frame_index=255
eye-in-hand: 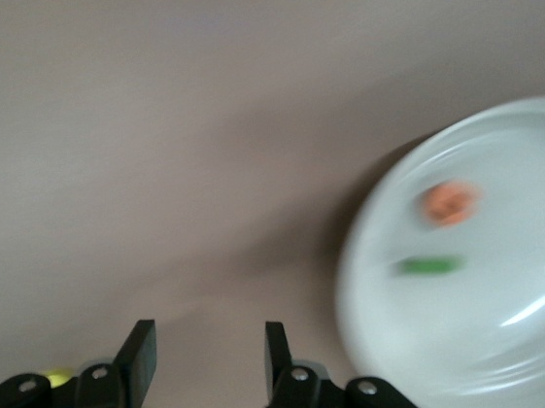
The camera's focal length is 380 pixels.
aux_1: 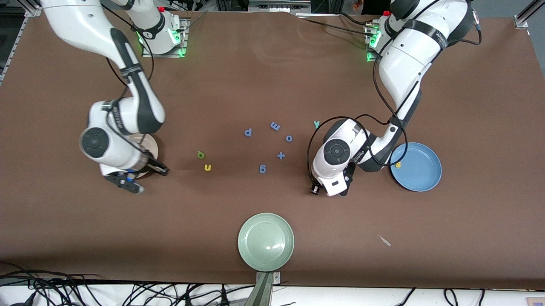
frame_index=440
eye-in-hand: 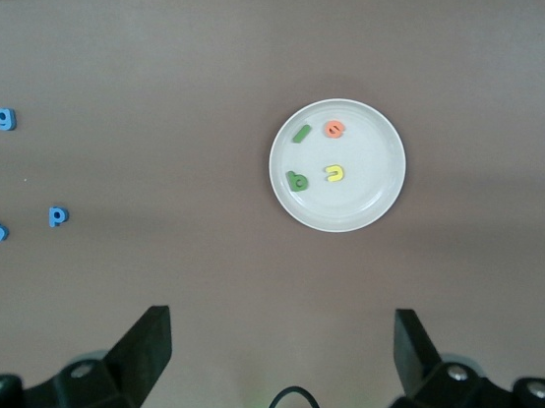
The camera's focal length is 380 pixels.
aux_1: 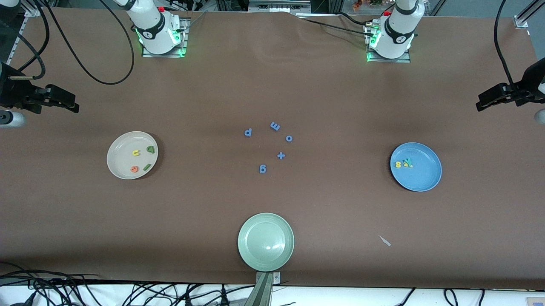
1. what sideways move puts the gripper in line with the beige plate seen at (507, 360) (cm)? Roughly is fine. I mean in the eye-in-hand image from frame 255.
right by 19
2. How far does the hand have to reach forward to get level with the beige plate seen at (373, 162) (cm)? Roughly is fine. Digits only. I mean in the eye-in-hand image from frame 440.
41
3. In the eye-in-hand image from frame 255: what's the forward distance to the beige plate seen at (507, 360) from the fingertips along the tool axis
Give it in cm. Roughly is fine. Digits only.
8
